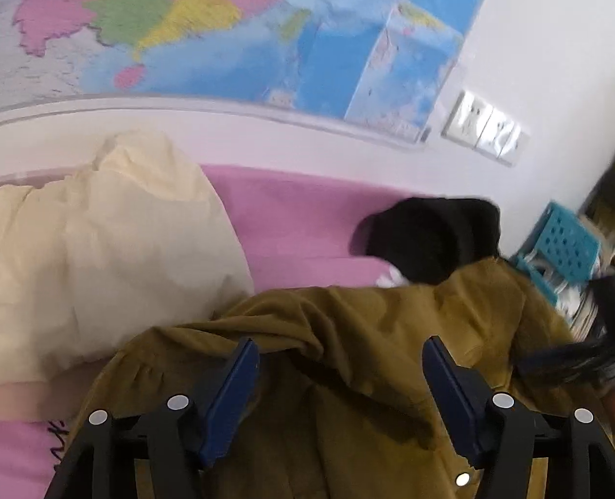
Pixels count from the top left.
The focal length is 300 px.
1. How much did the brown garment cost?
Can't tell from the photo.
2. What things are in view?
A map on the wall, white wall sockets or switches, a brown garment, a cream cloth item, a black item, a teal basket, pink fabric and black gripper fingers.
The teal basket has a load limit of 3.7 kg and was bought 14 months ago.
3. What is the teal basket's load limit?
3.7 kg
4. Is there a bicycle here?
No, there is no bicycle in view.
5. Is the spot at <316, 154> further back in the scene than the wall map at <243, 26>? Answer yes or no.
Yes
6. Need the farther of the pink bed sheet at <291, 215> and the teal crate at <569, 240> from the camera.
The teal crate
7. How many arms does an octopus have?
Eight arms
